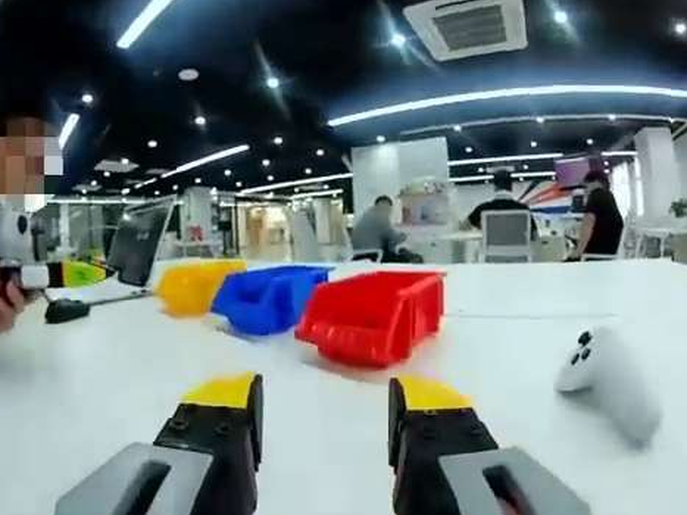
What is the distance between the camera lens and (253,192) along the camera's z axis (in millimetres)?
5164

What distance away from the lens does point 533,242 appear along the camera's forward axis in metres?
2.307

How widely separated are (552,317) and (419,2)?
2.249m

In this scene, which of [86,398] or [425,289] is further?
[425,289]

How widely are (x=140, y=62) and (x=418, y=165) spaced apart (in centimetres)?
372.2

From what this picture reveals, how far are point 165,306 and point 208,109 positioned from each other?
12.687 ft

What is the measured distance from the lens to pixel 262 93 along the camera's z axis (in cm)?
330.0

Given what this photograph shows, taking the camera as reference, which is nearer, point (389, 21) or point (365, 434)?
point (365, 434)

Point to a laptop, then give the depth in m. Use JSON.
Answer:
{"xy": [143, 255], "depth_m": 0.667}

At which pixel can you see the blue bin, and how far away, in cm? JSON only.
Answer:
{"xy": [267, 296], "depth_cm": 39.3}

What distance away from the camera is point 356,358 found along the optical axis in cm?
30.0

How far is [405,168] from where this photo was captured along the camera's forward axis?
4.203 meters

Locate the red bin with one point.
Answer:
(374, 315)

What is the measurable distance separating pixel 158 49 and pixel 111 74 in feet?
2.455

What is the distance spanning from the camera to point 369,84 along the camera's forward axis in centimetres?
327.1

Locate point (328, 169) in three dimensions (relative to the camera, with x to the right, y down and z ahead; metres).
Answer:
(-0.251, -1.534, 5.293)

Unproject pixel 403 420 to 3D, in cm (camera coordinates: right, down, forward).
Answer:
(2.0, 5.3, 8.9)

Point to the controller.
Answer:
(609,380)

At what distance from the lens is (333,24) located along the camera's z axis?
2.141 m

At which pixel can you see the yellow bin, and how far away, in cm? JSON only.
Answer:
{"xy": [199, 286], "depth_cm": 49.7}

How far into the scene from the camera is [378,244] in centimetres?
315.7

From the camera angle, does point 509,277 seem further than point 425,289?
Yes
